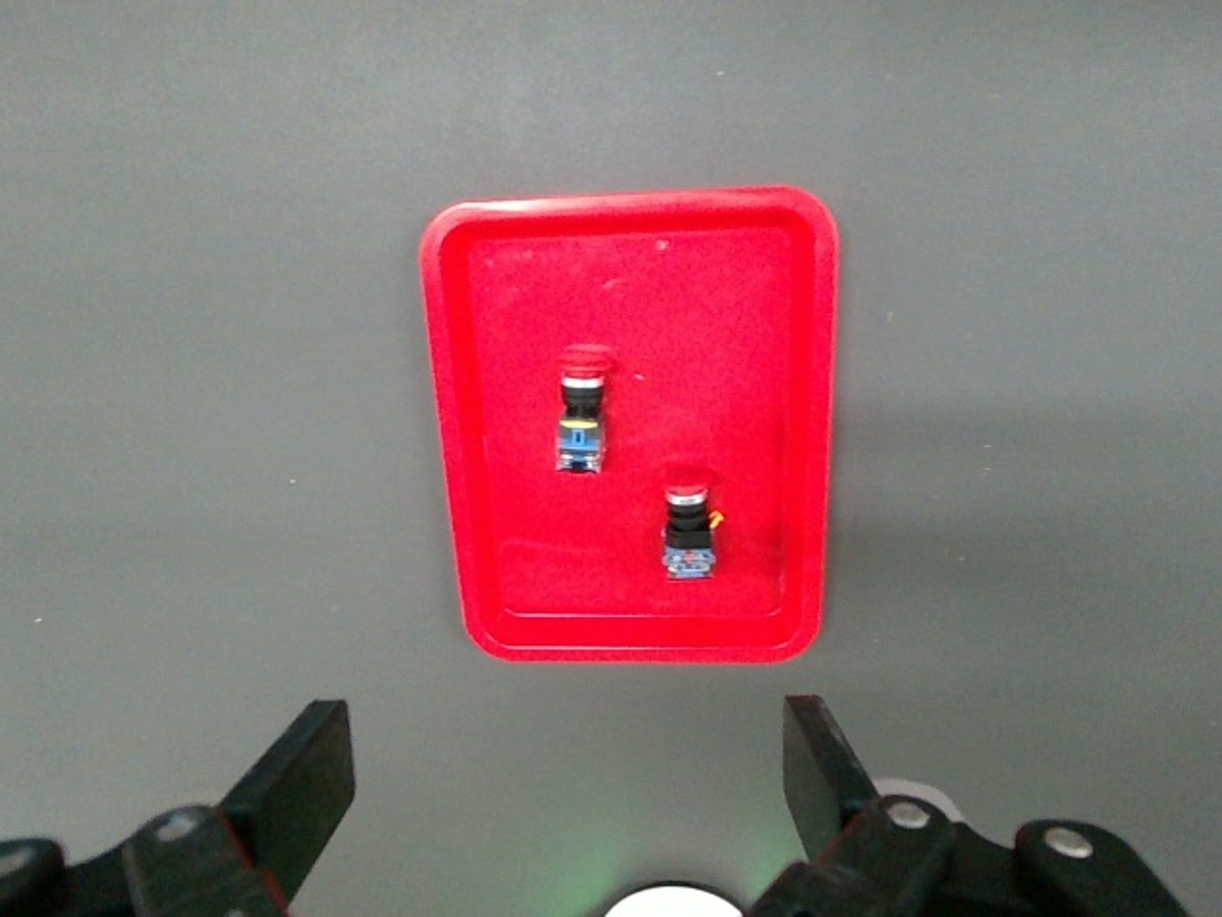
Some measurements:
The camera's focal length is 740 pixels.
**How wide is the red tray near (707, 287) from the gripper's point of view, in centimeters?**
26.5 cm

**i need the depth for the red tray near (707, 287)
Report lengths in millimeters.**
493 mm

